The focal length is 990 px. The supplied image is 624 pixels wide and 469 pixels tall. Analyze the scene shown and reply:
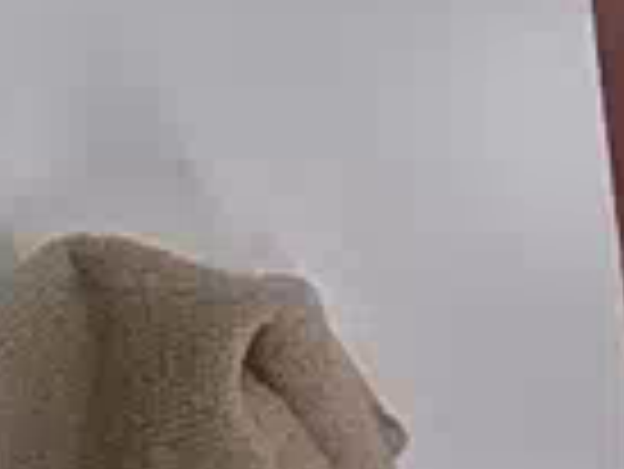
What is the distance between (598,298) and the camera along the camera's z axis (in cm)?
54.3

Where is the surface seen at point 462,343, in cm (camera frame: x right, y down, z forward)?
(6.7, 5.0, 44.8)

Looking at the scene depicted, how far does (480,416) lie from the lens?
18.17 inches

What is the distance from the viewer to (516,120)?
0.471m

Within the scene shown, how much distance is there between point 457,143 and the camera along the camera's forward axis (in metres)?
0.441

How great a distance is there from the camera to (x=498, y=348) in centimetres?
46.9

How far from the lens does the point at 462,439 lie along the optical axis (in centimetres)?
45.2

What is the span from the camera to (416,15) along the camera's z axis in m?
0.419

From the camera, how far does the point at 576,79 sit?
0.509 m

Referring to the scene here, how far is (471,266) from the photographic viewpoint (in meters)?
0.451
